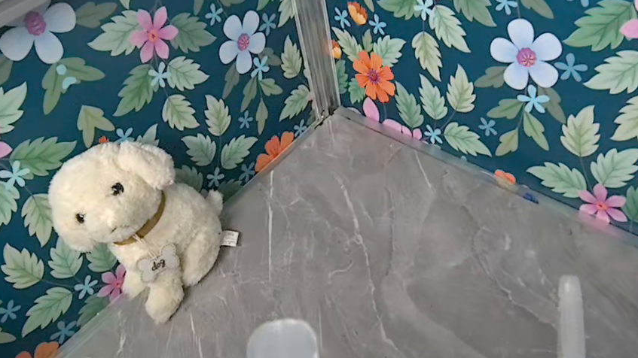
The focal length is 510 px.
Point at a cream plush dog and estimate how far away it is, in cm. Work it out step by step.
Location: (120, 203)
Opposite edges: (72, 158), (205, 273)
Span in the image = √((205 - 72)² + (273 - 158)²) = 176 px
True span ≈ 22.4 cm
Depth = focal length × true span / span in the image = 510 × 22.4 / 176 = 64.9 cm
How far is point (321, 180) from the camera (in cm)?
78.1
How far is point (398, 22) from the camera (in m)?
0.73
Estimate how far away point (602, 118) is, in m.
0.59
